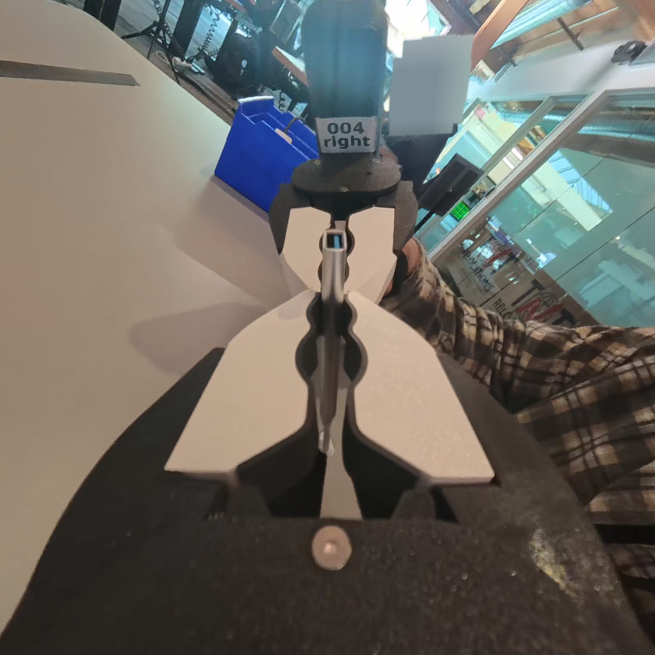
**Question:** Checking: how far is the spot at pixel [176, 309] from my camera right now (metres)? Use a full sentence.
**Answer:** The depth of the spot at pixel [176, 309] is 0.269 m.

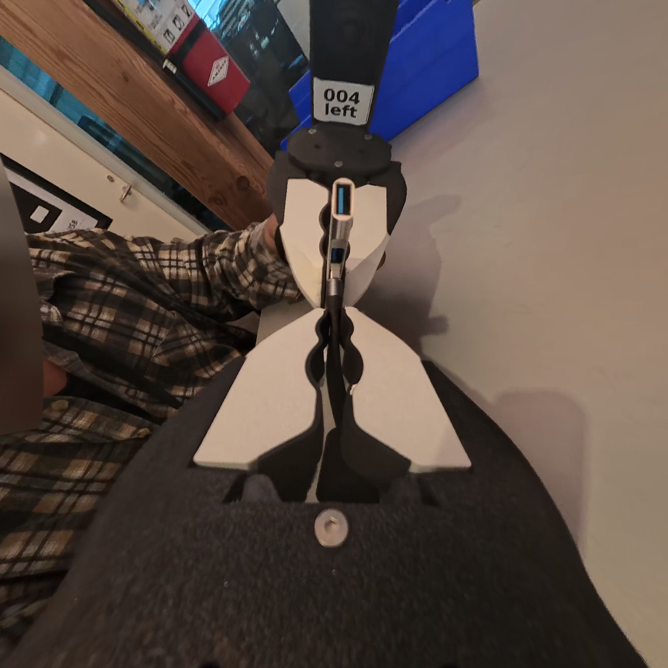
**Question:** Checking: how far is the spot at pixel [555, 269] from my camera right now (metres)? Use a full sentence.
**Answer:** The depth of the spot at pixel [555, 269] is 0.214 m.

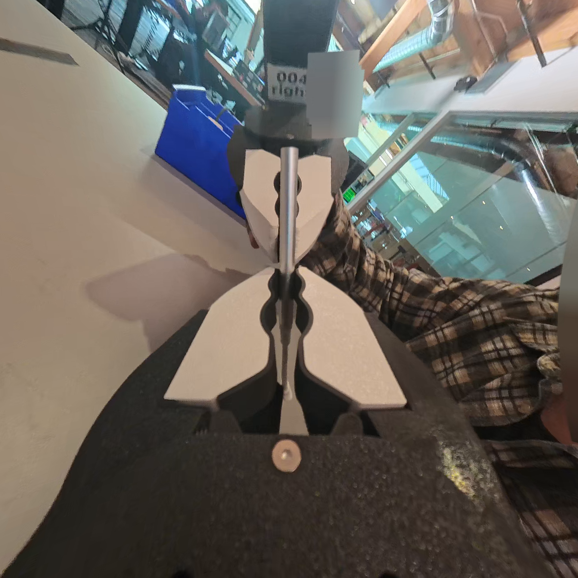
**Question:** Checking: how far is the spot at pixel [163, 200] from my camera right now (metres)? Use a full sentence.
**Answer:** The depth of the spot at pixel [163, 200] is 0.334 m.

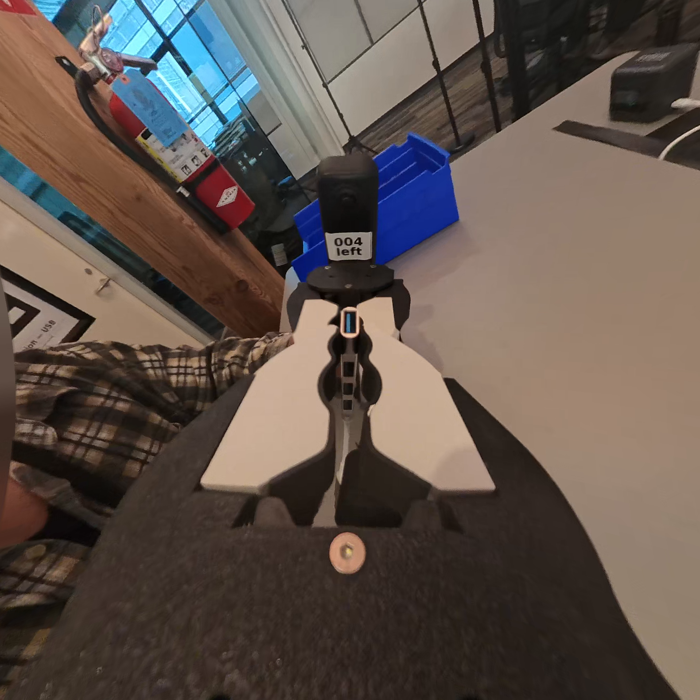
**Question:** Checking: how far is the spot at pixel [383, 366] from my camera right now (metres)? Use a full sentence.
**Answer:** The depth of the spot at pixel [383, 366] is 0.100 m.

